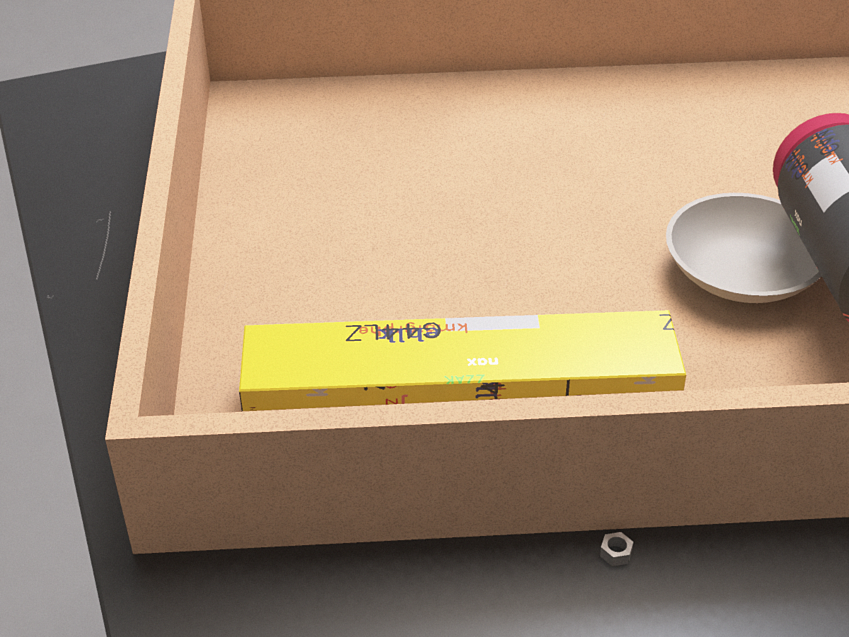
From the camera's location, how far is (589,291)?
733 millimetres

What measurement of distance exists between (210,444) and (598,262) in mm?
278

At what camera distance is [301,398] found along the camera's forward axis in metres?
0.63

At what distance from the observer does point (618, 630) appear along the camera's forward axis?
1.886ft

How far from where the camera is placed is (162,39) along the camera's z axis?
7.725 ft

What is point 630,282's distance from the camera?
2.426ft

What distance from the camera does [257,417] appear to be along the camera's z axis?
1.857 ft

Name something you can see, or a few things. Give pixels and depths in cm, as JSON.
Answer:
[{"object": "nut", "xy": [618, 542], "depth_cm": 60.6}]

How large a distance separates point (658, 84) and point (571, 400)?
0.38 metres

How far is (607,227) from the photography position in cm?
77.5

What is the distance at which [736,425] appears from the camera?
1.884 feet

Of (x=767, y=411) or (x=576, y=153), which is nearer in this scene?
(x=767, y=411)

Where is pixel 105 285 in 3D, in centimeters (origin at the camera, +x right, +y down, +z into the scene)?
(-17.6, -1.8, 74.6)

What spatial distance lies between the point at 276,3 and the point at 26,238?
220 millimetres

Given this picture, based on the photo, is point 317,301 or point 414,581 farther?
point 317,301

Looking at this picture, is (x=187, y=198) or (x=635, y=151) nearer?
(x=187, y=198)

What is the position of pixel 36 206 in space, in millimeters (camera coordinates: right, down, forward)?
(-229, -66, 800)

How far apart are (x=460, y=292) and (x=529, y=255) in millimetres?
50
